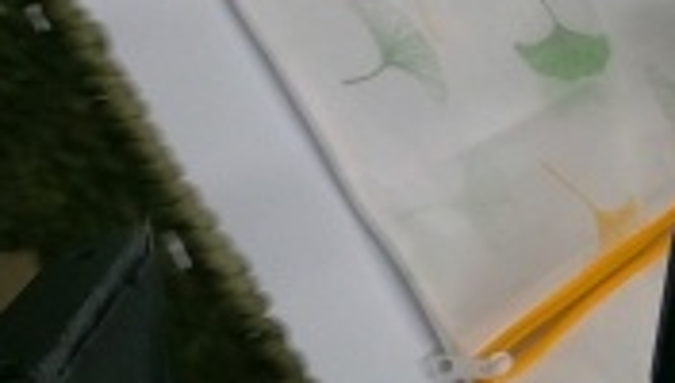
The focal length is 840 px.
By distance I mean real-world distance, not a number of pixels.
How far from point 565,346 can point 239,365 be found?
208 mm

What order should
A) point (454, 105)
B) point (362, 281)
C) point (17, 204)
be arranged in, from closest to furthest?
point (17, 204)
point (362, 281)
point (454, 105)

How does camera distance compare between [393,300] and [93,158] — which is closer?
[93,158]

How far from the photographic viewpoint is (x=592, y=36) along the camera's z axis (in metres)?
0.414

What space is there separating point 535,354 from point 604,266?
61 millimetres

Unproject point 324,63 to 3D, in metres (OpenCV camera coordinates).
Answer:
(-0.005, -0.050, 0.328)

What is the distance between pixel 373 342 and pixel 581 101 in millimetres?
171

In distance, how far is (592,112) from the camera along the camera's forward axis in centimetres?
38.8

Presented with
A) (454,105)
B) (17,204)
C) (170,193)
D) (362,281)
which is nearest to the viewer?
(170,193)

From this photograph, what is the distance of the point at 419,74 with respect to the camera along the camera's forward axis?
1.142 feet

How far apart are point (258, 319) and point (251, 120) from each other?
0.565 ft

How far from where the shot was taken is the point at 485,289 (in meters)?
0.316

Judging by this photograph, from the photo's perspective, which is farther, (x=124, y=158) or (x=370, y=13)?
(x=370, y=13)

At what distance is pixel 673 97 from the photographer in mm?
421

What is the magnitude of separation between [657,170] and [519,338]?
0.427ft

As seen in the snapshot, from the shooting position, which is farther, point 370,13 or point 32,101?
point 370,13

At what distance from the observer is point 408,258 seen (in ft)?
1.006

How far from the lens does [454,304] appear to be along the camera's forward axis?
1.006 feet

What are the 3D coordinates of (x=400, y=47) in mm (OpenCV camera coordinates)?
(26, -59, 350)

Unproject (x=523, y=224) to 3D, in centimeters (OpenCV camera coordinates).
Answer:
(7.6, 1.4, 33.9)

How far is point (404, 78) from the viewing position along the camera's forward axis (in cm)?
34.4

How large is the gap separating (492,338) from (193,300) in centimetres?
18.3

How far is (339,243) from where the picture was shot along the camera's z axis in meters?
0.297
